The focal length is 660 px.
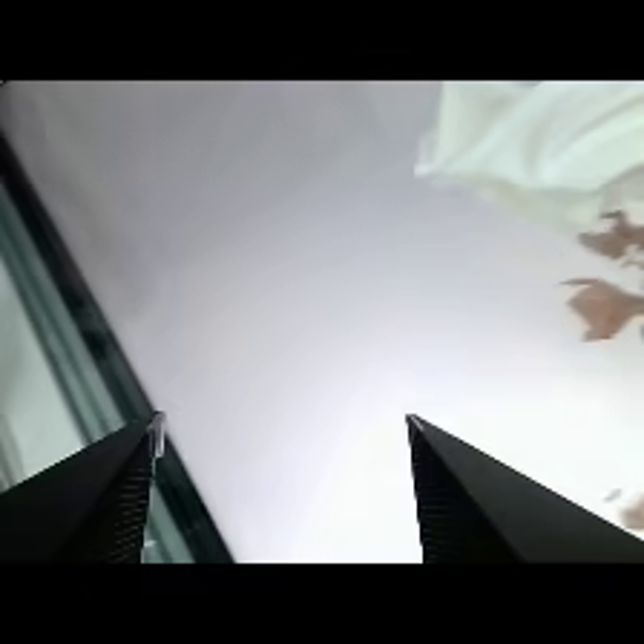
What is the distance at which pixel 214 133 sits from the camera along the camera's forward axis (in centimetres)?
60.3

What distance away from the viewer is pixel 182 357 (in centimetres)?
59.7

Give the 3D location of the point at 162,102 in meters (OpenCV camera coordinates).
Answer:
(-0.112, -0.246, 0.635)

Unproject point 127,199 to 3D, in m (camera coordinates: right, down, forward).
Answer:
(-0.150, -0.158, 0.657)

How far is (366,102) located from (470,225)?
13.6 cm

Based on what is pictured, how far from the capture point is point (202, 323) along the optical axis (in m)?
0.59

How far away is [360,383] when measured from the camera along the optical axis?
501 mm

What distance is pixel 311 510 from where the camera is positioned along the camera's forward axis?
19.68 inches

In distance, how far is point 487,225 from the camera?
0.48 m

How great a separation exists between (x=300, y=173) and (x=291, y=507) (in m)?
0.27

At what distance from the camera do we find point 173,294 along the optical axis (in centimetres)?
60.8

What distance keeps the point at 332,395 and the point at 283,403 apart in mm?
43

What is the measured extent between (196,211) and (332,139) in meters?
0.14

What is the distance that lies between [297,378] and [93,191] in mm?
321

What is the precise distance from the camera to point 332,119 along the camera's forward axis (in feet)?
1.78

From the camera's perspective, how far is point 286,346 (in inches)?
21.55

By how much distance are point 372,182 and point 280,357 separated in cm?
15.8

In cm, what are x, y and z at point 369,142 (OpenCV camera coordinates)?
(7.2, -17.2, 52.6)
